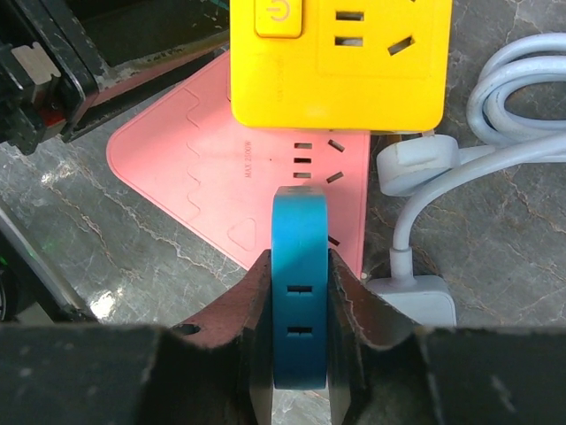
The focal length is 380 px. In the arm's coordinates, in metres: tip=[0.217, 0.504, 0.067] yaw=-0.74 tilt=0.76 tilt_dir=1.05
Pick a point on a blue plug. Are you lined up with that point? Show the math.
Blue plug: pixel (300, 301)
Spot straight below the gripper: (323, 229)
Error right in the image ≈ 0.007 m (as if seen from straight overhead; perspective puts the point's pixel left of the landing spot)
Error up in the image ≈ -0.005 m
Image right, in the arm's axes = (cos(yaw), sin(yaw)) = (cos(-0.74), sin(-0.74)) = (0.738, -0.674)
Image up, in the arm's axes = (-sin(yaw), cos(yaw)) = (0.674, 0.738)
Move = error right * image right + error up * image up = 0.007 * (0.738, -0.674) + (-0.005) * (0.674, 0.738) = (0.002, -0.008) m
Target = tip + move = (0.217, 0.504) + (0.002, -0.008) = (0.219, 0.496) m
Distance to move = sqrt(0.002^2 + (-0.008)^2) = 0.008 m
Lined up (within 0.02 m)? 0.008 < 0.02, so yes
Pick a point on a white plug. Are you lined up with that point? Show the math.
White plug: pixel (409, 159)
Spot straight below the gripper: (323, 229)
Error right in the image ≈ 0.041 m
Error up in the image ≈ 0.037 m
Image right, in the arm's axes = (cos(yaw), sin(yaw)) = (cos(-0.74), sin(-0.74)) = (0.738, -0.674)
Image up, in the arm's axes = (-sin(yaw), cos(yaw)) = (0.674, 0.738)
Move = error right * image right + error up * image up = 0.041 * (0.738, -0.674) + 0.037 * (0.674, 0.738) = (0.055, 0.000) m
Target = tip + move = (0.217, 0.504) + (0.055, 0.000) = (0.272, 0.504) m
Distance to move = sqrt(0.055^2 + 0.000^2) = 0.055 m
Lined up (within 0.02 m)? 0.055 >= 0.02, so no
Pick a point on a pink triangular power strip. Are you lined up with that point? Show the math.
Pink triangular power strip: pixel (206, 177)
Spot straight below the gripper: (323, 229)
Error right in the image ≈ -0.045 m
Error up in the image ≈ 0.029 m
Image right, in the arm's axes = (cos(yaw), sin(yaw)) = (cos(-0.74), sin(-0.74)) = (0.738, -0.674)
Image up, in the arm's axes = (-sin(yaw), cos(yaw)) = (0.674, 0.738)
Move = error right * image right + error up * image up = -0.045 * (0.738, -0.674) + 0.029 * (0.674, 0.738) = (-0.014, 0.052) m
Target = tip + move = (0.217, 0.504) + (-0.014, 0.052) = (0.203, 0.556) m
Distance to move = sqrt((-0.014)^2 + 0.052^2) = 0.054 m
Lined up (within 0.02 m)? 0.054 >= 0.02, so no
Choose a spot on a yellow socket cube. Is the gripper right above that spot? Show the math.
Yellow socket cube: pixel (339, 62)
Spot straight below the gripper: (323, 229)
Error right in the image ≈ 0.018 m
Error up in the image ≈ 0.063 m
Image right, in the arm's axes = (cos(yaw), sin(yaw)) = (cos(-0.74), sin(-0.74)) = (0.738, -0.674)
Image up, in the arm's axes = (-sin(yaw), cos(yaw)) = (0.674, 0.738)
Move = error right * image right + error up * image up = 0.018 * (0.738, -0.674) + 0.063 * (0.674, 0.738) = (0.056, 0.034) m
Target = tip + move = (0.217, 0.504) + (0.056, 0.034) = (0.273, 0.538) m
Distance to move = sqrt(0.056^2 + 0.034^2) = 0.066 m
Lined up (within 0.02 m)? 0.066 >= 0.02, so no
